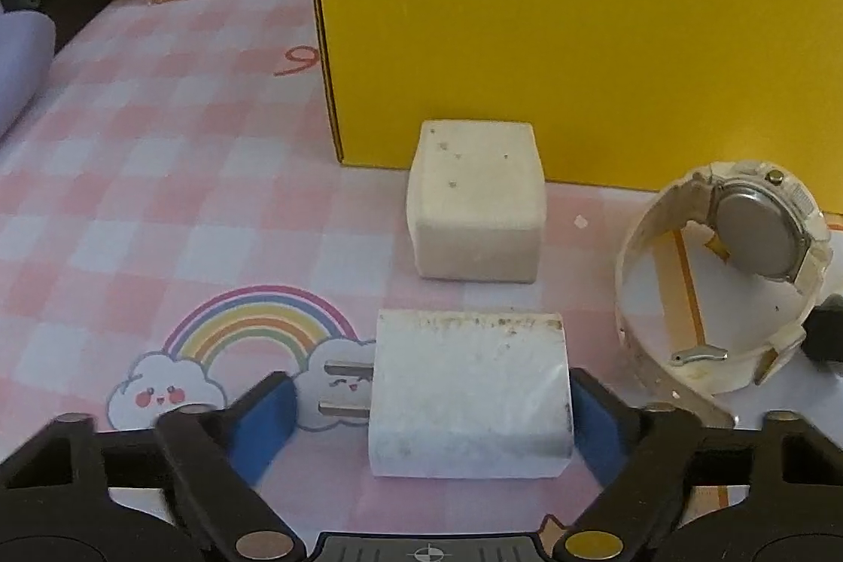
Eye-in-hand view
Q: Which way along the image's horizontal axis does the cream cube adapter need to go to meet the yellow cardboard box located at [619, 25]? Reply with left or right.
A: Right.
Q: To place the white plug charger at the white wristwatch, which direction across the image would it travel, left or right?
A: Right.
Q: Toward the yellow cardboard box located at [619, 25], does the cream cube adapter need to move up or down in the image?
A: Up.
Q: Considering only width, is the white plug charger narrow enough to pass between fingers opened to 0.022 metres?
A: No.
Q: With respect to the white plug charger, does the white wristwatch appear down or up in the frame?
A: Up.
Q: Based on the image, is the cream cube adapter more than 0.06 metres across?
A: No.
